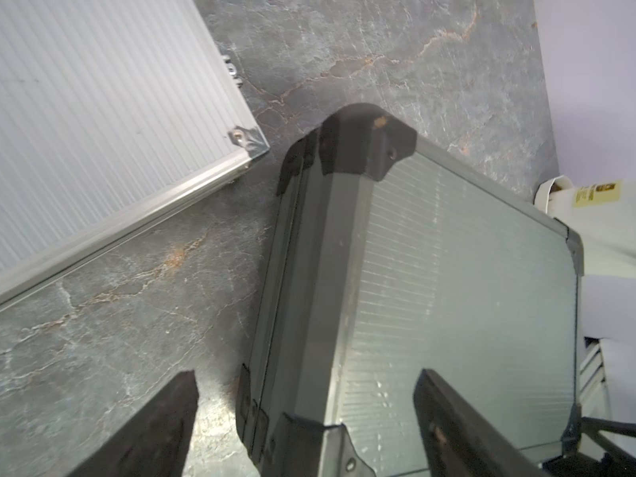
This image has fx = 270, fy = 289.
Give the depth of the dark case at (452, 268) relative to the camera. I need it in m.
0.184
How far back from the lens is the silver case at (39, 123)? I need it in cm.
10.4
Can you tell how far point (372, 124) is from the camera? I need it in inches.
5.9
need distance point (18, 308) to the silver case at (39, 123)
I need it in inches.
4.0
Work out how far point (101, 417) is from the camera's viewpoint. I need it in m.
0.157
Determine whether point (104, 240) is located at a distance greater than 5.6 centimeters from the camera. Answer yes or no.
yes
